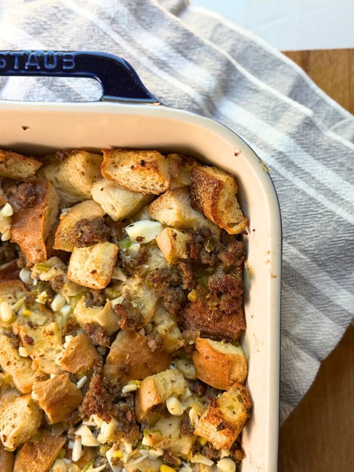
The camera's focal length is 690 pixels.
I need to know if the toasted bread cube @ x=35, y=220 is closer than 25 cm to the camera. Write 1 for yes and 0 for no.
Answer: 0
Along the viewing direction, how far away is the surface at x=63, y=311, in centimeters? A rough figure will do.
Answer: Roughly 42 cm from the viewpoint.
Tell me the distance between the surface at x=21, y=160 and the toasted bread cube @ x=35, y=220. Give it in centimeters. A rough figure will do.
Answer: I get 4 cm.
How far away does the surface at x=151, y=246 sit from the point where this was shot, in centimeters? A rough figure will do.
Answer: Roughly 42 cm.
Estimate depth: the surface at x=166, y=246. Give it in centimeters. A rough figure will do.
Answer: 40 cm or so.
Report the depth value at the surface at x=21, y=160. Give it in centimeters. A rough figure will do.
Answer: Maybe 41 cm.
